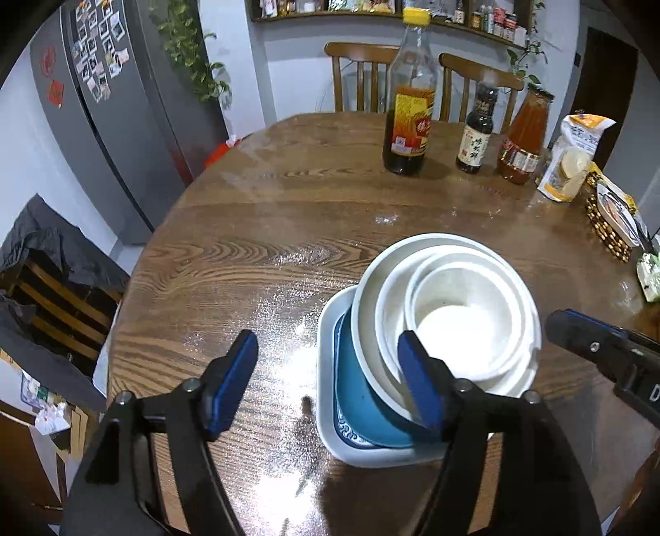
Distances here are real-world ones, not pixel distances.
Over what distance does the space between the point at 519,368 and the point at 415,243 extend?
0.118 metres

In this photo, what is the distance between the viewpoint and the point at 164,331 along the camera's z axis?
0.223 metres

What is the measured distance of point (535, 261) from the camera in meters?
0.253

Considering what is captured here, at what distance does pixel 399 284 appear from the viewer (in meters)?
0.165

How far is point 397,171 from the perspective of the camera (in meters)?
0.347

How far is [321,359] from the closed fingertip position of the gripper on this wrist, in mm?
57

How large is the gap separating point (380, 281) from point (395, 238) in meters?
0.127

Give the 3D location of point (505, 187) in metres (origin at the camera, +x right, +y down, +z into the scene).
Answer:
(0.297, -0.139, 0.339)

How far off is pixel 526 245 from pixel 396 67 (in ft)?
0.936

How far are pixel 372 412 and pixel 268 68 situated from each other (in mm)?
1473

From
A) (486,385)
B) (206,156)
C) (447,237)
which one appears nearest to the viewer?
(486,385)

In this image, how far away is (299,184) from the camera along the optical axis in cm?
34.4

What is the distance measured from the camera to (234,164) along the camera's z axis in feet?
1.290

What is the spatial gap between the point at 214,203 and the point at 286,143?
0.606 ft

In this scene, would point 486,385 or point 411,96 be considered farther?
point 411,96

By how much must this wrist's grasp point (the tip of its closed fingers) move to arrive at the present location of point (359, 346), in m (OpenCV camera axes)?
(0.016, 0.010, 0.010)

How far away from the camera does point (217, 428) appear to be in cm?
6.0

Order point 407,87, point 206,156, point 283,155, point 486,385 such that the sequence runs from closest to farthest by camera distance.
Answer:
point 486,385 < point 407,87 < point 283,155 < point 206,156

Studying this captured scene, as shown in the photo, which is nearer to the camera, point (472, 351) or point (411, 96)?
point (472, 351)

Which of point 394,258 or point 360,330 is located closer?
point 360,330

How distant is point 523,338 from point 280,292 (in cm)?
21.6

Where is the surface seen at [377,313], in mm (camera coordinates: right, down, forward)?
(28, 27, 153)

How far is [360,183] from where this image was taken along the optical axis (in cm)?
33.9

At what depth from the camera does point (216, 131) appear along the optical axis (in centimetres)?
112.2

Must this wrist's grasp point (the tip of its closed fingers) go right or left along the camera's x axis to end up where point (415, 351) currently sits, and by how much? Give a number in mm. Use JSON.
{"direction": "right", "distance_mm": 36}

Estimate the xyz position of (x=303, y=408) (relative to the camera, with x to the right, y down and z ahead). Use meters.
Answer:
(-0.022, 0.112, 0.182)

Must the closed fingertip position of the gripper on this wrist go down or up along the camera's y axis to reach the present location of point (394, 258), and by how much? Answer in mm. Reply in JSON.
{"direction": "up", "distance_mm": 43}
